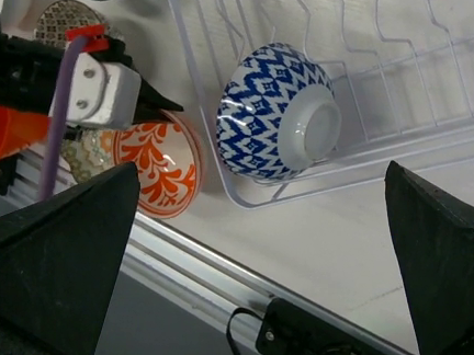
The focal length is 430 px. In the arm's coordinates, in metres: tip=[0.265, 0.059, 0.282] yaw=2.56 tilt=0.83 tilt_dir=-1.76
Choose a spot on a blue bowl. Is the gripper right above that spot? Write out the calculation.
Blue bowl: pixel (280, 118)
Spot straight below the gripper: (386, 106)
Offset right in the picture ≈ -0.056 m
Offset up in the picture ≈ -0.001 m
Picture right, in the arm's axes = (cos(yaw), sin(yaw)) = (cos(2.56), sin(2.56)) = (-0.836, 0.549)
Picture up, in the arm's axes = (-sin(yaw), cos(yaw)) = (-0.549, -0.836)
Move = offset right × picture right + offset up × picture up = -0.056 × (-0.836, 0.549) + (-0.001) × (-0.549, -0.836) = (0.047, -0.030) m
Goal = tip + move = (0.265, 0.059) + (0.047, -0.030) = (0.312, 0.029) m
Distance to move = √(0.047² + (-0.030)²) = 0.056 m
Lined up (within 0.02 m)? 0.056 ≥ 0.02, so no
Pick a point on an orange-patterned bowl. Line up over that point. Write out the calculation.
Orange-patterned bowl: pixel (165, 151)
Spot straight below the gripper: (386, 106)
Offset right in the picture ≈ -0.223 m
Offset up in the picture ≈ -0.053 m
Picture right, in the arm's axes = (cos(yaw), sin(yaw)) = (cos(2.56), sin(2.56)) = (-0.836, 0.549)
Picture up, in the arm's axes = (-sin(yaw), cos(yaw)) = (-0.549, -0.836)
Move = offset right × picture right + offset up × picture up = -0.223 × (-0.836, 0.549) + (-0.053) × (-0.549, -0.836) = (0.216, -0.078) m
Goal = tip + move = (0.265, 0.059) + (0.216, -0.078) = (0.481, -0.019) m
Distance to move = √(0.216² + (-0.078)²) = 0.230 m
Lined up before the move (within 0.02 m)? 0.230 ≥ 0.02, so no
